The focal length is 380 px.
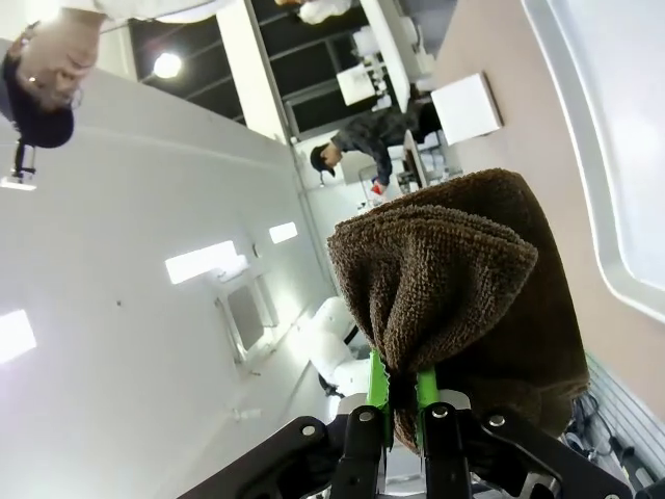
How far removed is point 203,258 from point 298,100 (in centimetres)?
393.8

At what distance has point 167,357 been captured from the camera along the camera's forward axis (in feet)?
6.687

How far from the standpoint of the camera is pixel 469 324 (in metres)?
0.112

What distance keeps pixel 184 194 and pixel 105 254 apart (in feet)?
3.535

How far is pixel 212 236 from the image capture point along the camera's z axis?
298.8cm

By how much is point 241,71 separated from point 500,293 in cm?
612.5

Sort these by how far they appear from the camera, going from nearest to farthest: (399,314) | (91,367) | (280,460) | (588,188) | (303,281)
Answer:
(280,460), (399,314), (588,188), (91,367), (303,281)

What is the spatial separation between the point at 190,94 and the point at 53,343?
513.8cm

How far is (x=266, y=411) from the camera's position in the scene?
2909mm

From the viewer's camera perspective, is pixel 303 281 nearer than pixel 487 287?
No

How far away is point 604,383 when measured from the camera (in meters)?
0.625

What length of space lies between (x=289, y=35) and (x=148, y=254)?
4.782 meters

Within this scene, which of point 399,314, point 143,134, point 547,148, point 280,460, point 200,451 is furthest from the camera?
point 143,134

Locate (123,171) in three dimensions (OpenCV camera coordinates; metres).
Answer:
(-1.286, -0.568, 2.114)

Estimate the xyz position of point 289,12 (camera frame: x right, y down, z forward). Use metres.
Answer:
(-0.604, -3.984, 5.182)

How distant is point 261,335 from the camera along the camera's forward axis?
3.271 metres

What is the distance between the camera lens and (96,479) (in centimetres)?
125.8

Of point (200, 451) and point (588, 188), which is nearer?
point (588, 188)

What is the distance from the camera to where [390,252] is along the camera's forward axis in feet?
0.390

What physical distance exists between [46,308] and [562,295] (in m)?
1.796

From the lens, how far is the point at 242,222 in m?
3.631

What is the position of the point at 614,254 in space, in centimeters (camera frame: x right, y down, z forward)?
(30.0, -0.7, 31.6)

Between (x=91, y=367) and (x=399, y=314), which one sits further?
(x=91, y=367)
